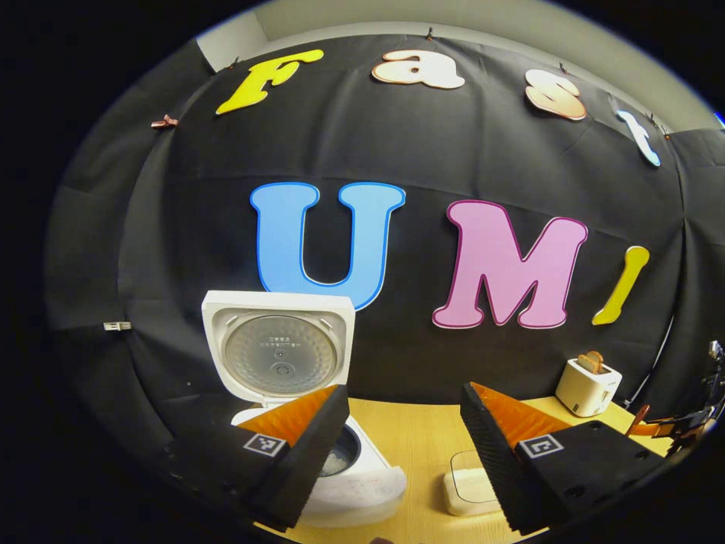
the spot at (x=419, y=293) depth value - 0.493m
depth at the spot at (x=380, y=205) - 0.464m
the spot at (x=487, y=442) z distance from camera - 0.071m
